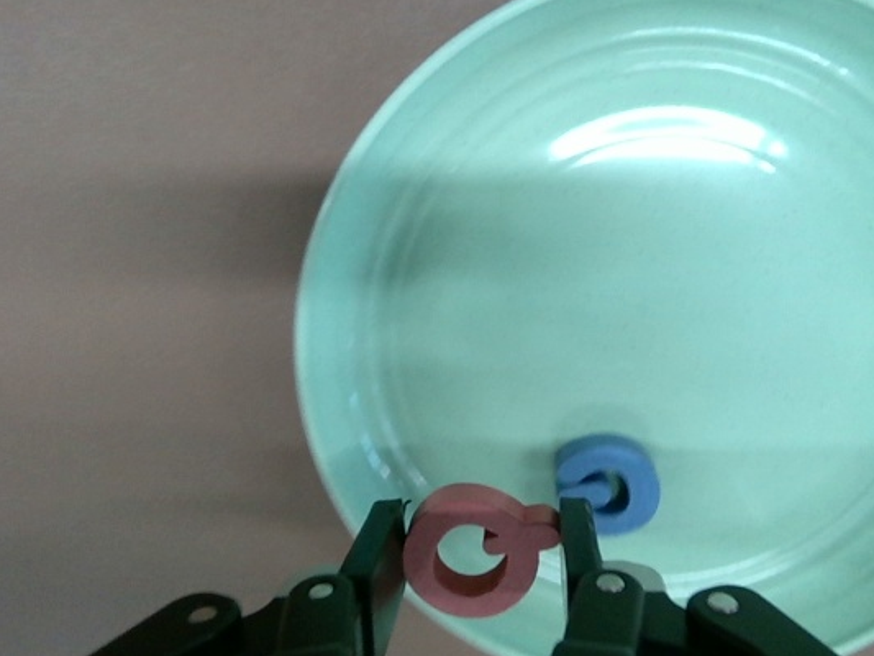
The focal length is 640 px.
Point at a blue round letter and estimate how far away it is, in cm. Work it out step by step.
Pixel: (605, 482)
Endpoints: (558, 485), (660, 485)
Apparent size = 660 - 558 = 102 px
Real size ≈ 3.0 cm
Distance from the camera = focal length × real size / apparent size = 640 × 3.0 / 102 = 18.8 cm
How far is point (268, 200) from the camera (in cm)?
18.1
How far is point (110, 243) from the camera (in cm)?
18.5
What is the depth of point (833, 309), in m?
0.18
